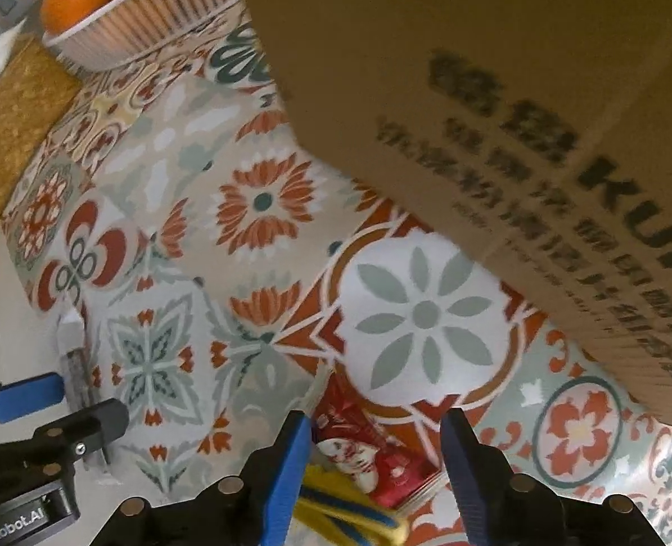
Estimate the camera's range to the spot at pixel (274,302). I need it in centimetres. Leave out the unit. 15.1
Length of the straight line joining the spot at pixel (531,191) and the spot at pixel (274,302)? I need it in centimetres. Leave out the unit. 11.2
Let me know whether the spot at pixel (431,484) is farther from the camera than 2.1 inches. Yes.
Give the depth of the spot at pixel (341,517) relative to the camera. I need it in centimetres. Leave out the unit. 9.5
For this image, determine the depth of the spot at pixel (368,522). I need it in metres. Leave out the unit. 0.091
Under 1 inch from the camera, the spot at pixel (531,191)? No.
